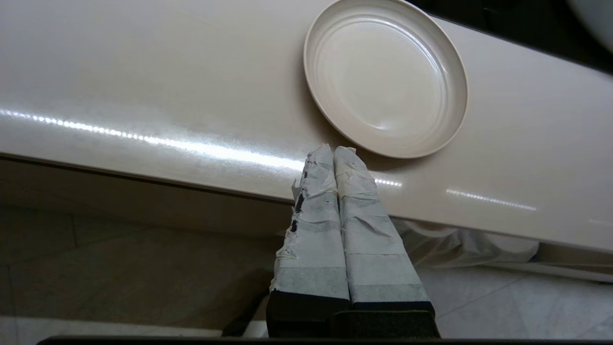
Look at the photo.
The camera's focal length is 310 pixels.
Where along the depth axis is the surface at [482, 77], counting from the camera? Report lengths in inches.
Roughly 15.9 in from the viewpoint.
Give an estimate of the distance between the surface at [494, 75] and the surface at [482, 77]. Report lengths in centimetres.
Estimated: 2.1 cm.
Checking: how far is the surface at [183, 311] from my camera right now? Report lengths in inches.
The camera is 40.4 in from the surface at [183, 311].
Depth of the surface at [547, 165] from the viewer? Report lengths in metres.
About 0.400 m.
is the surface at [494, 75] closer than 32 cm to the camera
Nope.
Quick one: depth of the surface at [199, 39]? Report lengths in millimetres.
I'd say 308 mm.
